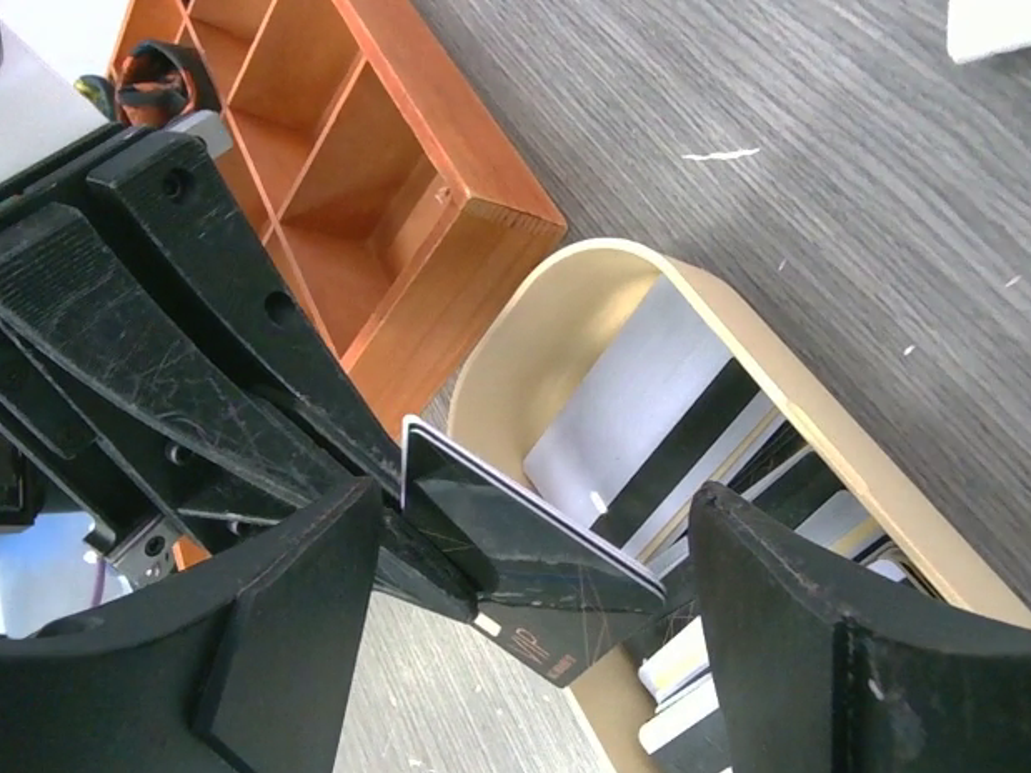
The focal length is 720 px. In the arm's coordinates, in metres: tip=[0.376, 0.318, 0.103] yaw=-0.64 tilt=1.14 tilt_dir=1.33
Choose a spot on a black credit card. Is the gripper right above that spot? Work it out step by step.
Black credit card: at (570, 595)
Where the gripper would land: (723, 494)
Error right in the picture ≈ 0.009 m, ignoring height (the point only appears left of the landing spot because of the viewpoint)
Error up in the picture ≈ -0.019 m
Picture right, in the arm's axes = (cos(yaw), sin(yaw)) = (cos(-0.64), sin(-0.64)) = (0.802, -0.597)
Picture up, in the arm's axes = (-sin(yaw), cos(yaw)) = (0.597, 0.802)
Move = error right × picture right + error up × picture up = 0.009 × (0.802, -0.597) + (-0.019) × (0.597, 0.802) = (-0.004, -0.021) m
Goal = tip + move = (0.376, 0.318) + (-0.004, -0.021) = (0.372, 0.297) m
Distance to move = √((-0.004)² + (-0.021)²) = 0.021 m
Lined up (within 0.02 m)? 0.021 ≥ 0.02, so no
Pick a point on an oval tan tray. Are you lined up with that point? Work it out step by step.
Oval tan tray: at (575, 300)
Where the gripper would land: (723, 494)
Error right in the picture ≈ -0.032 m
Error up in the picture ≈ 0.060 m
Picture right, in the arm's axes = (cos(yaw), sin(yaw)) = (cos(-0.64), sin(-0.64)) = (0.802, -0.597)
Picture up, in the arm's axes = (-sin(yaw), cos(yaw)) = (0.597, 0.802)
Move = error right × picture right + error up × picture up = -0.032 × (0.802, -0.597) + 0.060 × (0.597, 0.802) = (0.010, 0.067) m
Goal = tip + move = (0.376, 0.318) + (0.010, 0.067) = (0.386, 0.385) m
Distance to move = √(0.010² + 0.067²) = 0.068 m
Lined up (within 0.02 m)? 0.068 ≥ 0.02, so no
